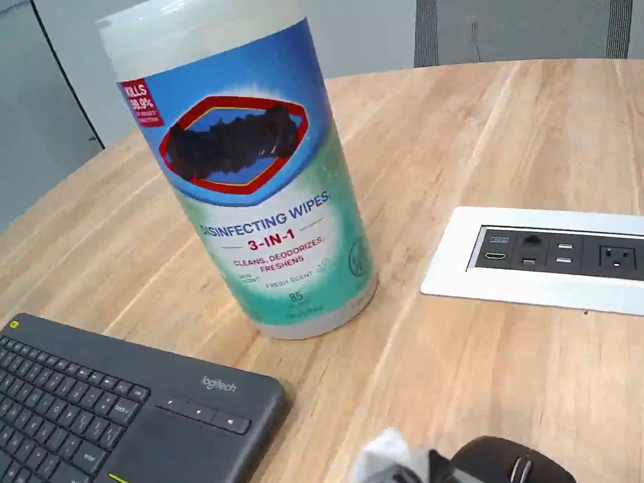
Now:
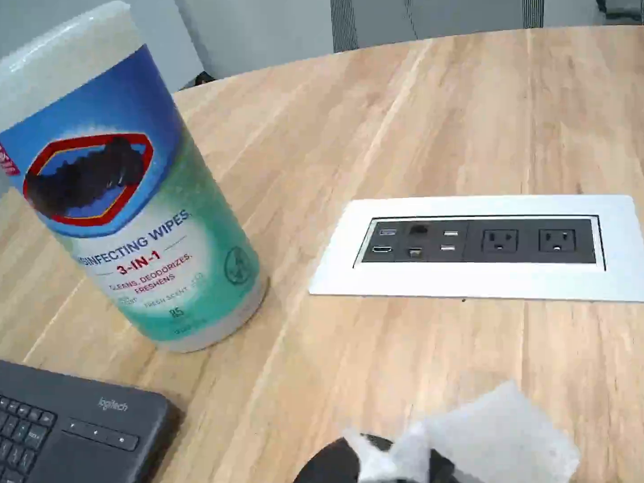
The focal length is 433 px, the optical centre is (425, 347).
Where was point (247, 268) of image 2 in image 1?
[366, 261]
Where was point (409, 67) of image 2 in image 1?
[501, 84]
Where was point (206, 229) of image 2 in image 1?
[339, 215]
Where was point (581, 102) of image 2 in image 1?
out of view
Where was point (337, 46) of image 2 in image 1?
[418, 61]
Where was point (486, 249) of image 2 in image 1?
[603, 265]
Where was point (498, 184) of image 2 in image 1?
[607, 202]
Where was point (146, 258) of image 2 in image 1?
[280, 236]
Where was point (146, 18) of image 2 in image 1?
hidden
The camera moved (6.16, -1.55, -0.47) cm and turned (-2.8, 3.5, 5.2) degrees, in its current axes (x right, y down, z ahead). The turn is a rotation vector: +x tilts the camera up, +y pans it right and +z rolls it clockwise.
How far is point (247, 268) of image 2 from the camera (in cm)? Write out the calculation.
Match in image 1: (366, 261)
Lens distortion: small
Without the rotation = (366, 261) rotated by (2.8, -3.5, -5.2) degrees = (329, 245)
Shift in x = 329 - 247 = 82 px
Pixels from centre = 329 - 425 = -96 px
Depth = (focal length · move right - pixels from centre · move ahead) / shift = (433 · 6.16 - (-96) · (-0.47)) / 82 = (2667.28 - 45.12) / 82 = 2622.16 / 82 = 32.0 cm
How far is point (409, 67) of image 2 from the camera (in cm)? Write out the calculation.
Match in image 1: (501, 84)
Lens distortion: too large to triangulate
Estimated depth ≈ 60.6 cm
